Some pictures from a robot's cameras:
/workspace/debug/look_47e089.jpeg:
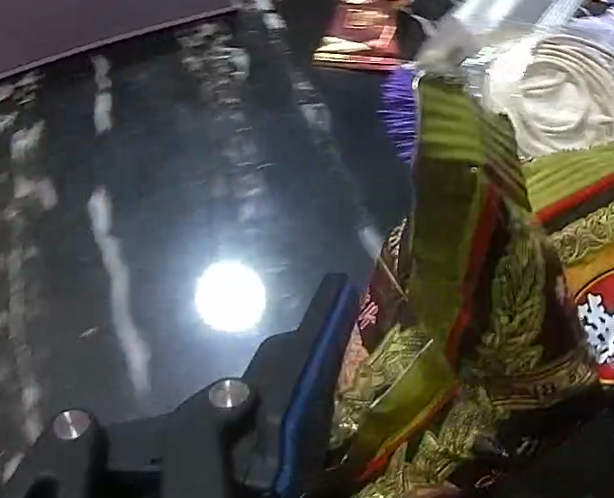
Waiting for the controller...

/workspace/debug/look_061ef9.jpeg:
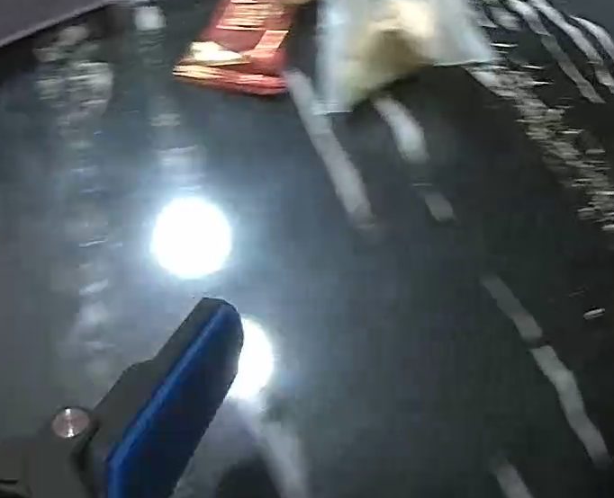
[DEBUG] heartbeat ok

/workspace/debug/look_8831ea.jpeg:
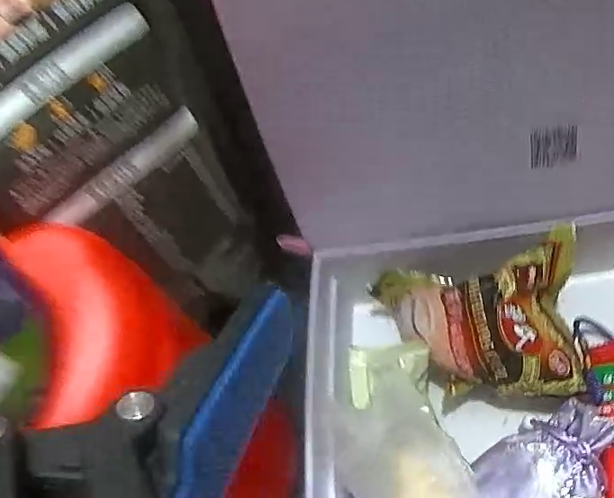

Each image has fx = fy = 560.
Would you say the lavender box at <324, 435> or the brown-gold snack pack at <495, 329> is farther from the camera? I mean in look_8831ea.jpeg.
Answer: lavender box
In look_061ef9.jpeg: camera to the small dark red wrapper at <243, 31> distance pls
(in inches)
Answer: 8.2
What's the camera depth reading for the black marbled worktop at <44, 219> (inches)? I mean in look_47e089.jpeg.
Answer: 8.3
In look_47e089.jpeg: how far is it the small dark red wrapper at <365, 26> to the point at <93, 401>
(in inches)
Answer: 8.5
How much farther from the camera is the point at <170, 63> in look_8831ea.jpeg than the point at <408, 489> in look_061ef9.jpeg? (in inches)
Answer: 2.2
